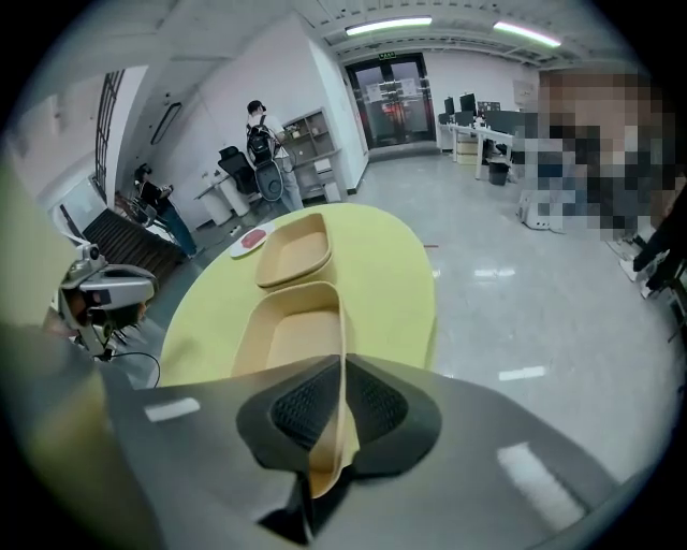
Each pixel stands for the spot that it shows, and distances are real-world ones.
how far away is the point at (278,286) from the point at (320,154)
Answer: I'd say 2.39m.
Which one's nearer, the point at (250,175) or the point at (423,206)?
Answer: The nearer one is the point at (423,206).
Would you say the point at (278,286) is behind the point at (196,256), depth-wise, from the camera's view?
Answer: No
Give me the range from the camera to the point at (419,336).
Answer: I'd say 0.15m.
